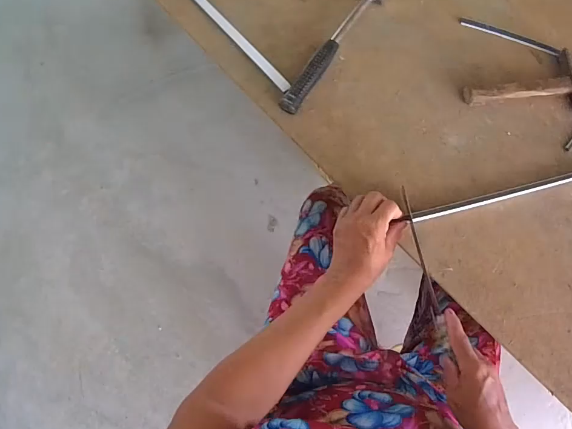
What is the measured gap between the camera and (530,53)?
1.640ft

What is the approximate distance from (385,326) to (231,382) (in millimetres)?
647

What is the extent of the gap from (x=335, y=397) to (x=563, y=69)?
62.4 centimetres

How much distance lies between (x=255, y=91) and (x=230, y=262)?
57.2cm

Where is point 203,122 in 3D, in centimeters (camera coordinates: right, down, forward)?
(-27.2, -28.4, 115.7)

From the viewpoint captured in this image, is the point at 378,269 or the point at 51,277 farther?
the point at 51,277

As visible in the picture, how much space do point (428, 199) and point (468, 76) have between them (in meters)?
0.220

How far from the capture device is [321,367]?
43.3cm

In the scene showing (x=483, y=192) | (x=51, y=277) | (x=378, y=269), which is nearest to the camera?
(x=378, y=269)

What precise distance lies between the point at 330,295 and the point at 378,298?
60.2 cm

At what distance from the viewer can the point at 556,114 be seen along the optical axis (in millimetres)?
476

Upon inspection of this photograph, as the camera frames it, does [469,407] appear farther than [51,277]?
No

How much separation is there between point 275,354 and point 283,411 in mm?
79

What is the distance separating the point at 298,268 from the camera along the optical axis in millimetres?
552

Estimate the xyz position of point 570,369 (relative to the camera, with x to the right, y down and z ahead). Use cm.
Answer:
(38.8, 23.3, 38.5)

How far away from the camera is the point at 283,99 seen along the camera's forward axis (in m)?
0.519

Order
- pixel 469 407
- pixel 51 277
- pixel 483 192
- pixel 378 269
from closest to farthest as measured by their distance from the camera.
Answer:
pixel 469 407 < pixel 378 269 < pixel 483 192 < pixel 51 277

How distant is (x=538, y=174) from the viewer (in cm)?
46.0

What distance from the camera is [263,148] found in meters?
1.113

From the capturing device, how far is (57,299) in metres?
1.087

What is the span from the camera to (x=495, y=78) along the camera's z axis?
50.0 centimetres

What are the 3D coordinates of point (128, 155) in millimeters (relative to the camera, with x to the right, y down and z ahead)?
(-541, -187, 1176)
